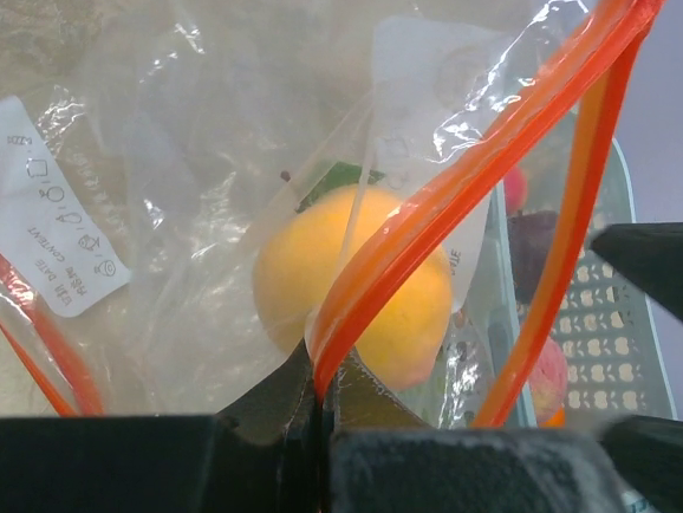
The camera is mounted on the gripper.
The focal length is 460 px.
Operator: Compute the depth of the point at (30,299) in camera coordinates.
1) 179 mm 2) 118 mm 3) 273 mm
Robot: 3
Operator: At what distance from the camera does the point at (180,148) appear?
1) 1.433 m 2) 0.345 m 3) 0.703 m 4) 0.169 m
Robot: 2
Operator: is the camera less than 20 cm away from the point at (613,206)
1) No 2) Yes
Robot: 1
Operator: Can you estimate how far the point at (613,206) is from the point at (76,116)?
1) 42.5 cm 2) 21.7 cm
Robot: 1
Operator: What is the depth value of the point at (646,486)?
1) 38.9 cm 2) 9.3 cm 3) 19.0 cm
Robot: 2
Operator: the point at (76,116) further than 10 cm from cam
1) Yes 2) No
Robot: 1
